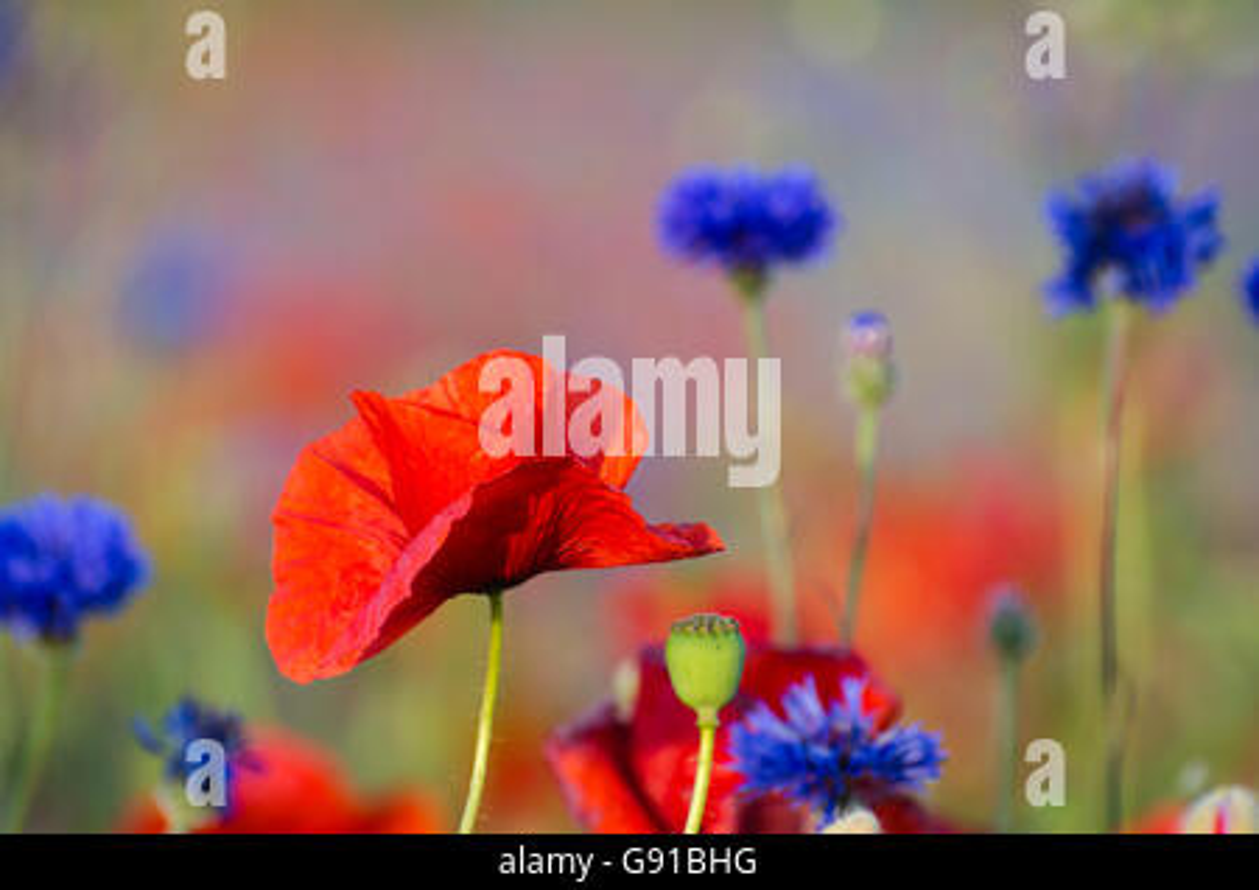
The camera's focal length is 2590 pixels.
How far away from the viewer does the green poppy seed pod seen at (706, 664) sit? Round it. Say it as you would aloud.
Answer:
Thirty-eight centimetres
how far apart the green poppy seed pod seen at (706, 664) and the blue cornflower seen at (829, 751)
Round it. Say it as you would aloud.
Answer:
Three centimetres
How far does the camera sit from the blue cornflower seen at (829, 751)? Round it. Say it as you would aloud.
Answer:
Forty-one centimetres
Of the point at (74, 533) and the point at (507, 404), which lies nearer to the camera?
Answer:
The point at (507, 404)
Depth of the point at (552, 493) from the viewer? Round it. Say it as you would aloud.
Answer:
Thirty-eight centimetres
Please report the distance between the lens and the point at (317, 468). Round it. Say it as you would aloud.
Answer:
Forty centimetres
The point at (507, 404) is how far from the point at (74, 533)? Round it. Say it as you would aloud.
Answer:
Thirteen centimetres
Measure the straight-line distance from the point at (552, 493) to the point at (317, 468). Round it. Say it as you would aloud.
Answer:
Four centimetres
